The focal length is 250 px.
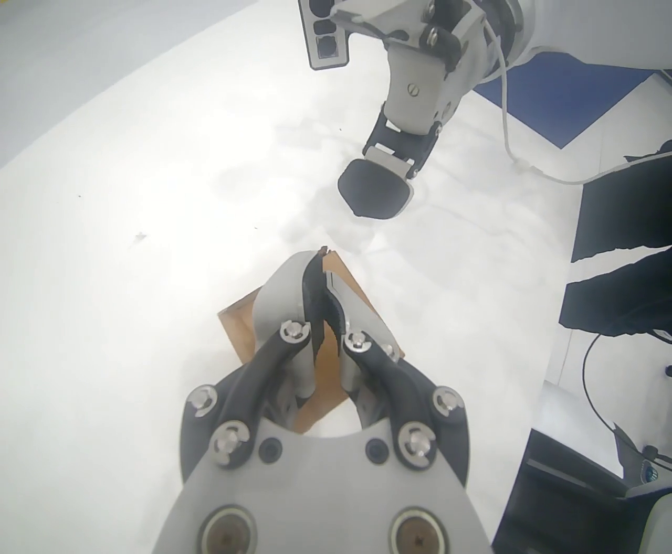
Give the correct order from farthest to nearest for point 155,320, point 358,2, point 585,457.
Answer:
point 585,457 > point 155,320 > point 358,2

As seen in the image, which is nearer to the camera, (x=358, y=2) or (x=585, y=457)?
(x=358, y=2)

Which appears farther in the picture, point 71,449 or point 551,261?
point 551,261

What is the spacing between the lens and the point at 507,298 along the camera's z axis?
269 millimetres

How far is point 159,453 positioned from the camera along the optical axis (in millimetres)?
179

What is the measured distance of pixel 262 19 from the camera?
362mm

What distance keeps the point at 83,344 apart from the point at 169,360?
7.2cm

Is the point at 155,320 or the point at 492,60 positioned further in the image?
the point at 155,320

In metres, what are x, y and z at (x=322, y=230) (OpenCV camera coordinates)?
(-0.004, -0.048, 0.260)

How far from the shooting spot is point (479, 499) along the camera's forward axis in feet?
0.665

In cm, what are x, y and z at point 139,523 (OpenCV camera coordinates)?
(-13.5, 17.8, 16.2)

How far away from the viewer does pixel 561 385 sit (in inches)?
38.71

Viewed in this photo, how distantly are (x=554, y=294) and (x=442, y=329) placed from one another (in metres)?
0.161

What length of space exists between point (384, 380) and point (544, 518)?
0.760 m

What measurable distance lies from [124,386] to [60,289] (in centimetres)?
10.4

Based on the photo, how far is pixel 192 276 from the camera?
0.225m

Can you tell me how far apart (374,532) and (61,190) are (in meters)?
0.356

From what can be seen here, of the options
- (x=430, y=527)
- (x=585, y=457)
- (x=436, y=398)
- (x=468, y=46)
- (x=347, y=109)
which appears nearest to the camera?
(x=430, y=527)

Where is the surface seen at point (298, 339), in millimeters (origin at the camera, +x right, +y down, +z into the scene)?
(-9, 20, 79)

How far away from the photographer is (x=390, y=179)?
19.5cm

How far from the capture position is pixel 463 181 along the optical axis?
0.313 m

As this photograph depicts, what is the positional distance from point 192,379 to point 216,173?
0.202 meters

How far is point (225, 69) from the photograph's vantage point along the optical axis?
31.5 cm
